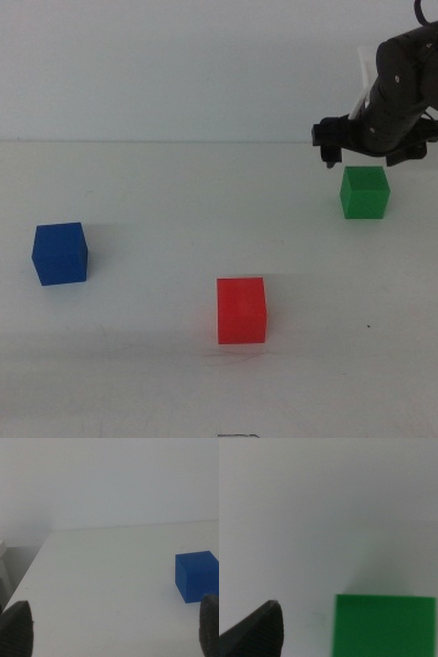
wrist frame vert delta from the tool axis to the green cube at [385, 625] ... 1.8 cm down
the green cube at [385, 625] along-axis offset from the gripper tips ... 2.2 cm
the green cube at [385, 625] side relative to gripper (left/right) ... Right
